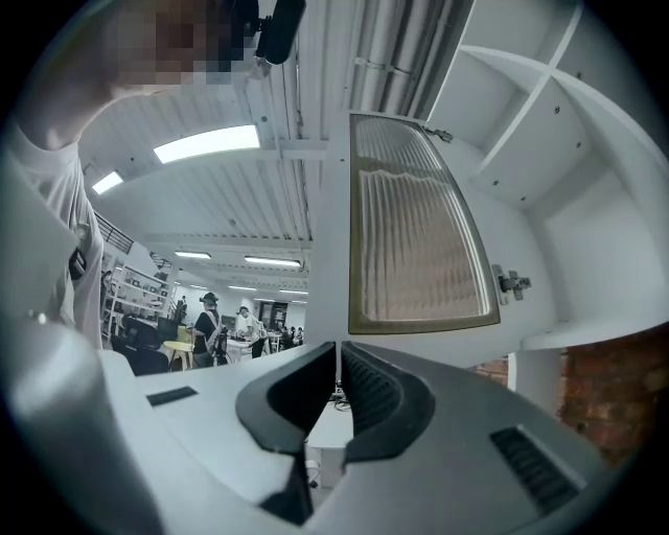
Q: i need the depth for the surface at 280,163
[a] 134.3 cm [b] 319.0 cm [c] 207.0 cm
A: [a] 134.3 cm
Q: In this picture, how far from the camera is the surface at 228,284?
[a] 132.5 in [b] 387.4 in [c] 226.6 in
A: [a] 132.5 in
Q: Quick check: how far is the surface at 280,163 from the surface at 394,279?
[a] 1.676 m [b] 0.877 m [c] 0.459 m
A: [a] 1.676 m
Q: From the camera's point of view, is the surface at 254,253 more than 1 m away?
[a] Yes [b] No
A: [a] Yes
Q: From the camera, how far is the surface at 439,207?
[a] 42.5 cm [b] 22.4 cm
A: [b] 22.4 cm
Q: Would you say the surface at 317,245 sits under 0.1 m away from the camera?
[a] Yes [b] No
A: [b] No
